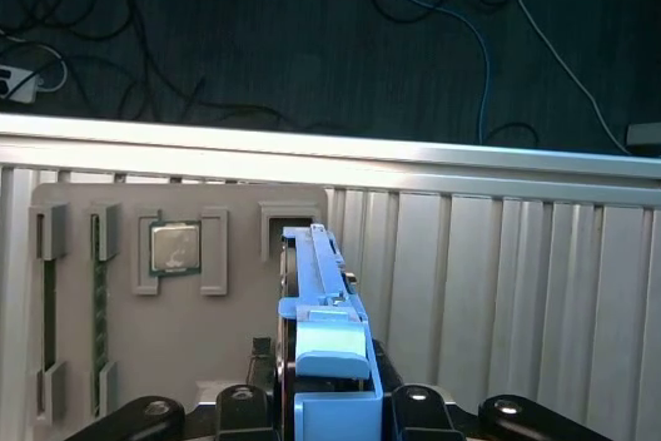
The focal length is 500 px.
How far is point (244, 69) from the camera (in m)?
1.17
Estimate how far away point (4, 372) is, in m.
0.35
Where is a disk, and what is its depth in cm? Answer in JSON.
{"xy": [322, 312], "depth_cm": 13.1}
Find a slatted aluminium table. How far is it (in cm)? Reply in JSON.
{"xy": [520, 288], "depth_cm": 37.2}
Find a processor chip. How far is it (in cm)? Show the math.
Location: (173, 246)
Opposite edges: (175, 222), (175, 274)
Size in pixels = 274 - 222 = 52 px
True size ≈ 3.7 cm
Distance from the camera = focal length · true size / size in pixels = 500 · 3.7 / 52 = 35.6 cm
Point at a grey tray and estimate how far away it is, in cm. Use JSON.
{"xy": [120, 362], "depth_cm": 34.9}
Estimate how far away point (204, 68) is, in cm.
117.0
